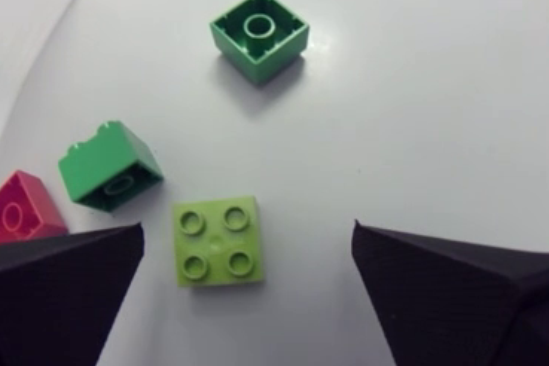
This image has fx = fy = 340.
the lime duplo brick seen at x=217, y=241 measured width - 3.1cm
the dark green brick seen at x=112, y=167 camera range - 11.6cm
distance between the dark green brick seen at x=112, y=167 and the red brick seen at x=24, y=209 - 5.6cm
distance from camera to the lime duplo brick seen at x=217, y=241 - 11.7cm
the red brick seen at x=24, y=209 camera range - 12.6cm
